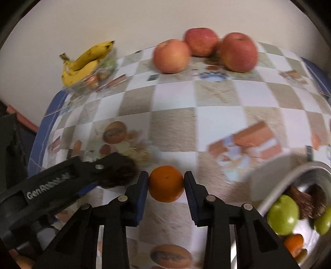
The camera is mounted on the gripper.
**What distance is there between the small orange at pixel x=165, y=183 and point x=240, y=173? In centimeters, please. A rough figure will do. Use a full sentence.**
The distance of the small orange at pixel x=165, y=183 from point x=240, y=173 is about 9 cm.

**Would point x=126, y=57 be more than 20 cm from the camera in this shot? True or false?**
True.

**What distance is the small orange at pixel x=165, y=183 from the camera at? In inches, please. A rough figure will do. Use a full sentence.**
Along the camera's viewing axis, the small orange at pixel x=165, y=183 is 4 in out.

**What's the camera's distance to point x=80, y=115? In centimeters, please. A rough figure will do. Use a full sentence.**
Relative to the camera, point x=80, y=115 sits at a depth of 26 cm.

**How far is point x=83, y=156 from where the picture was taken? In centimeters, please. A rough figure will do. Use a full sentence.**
From the viewpoint of this photo, point x=83, y=156 is 20 cm away.

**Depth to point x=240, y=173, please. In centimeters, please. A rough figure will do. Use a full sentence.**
Measured from the camera, point x=240, y=173 is 12 cm away.

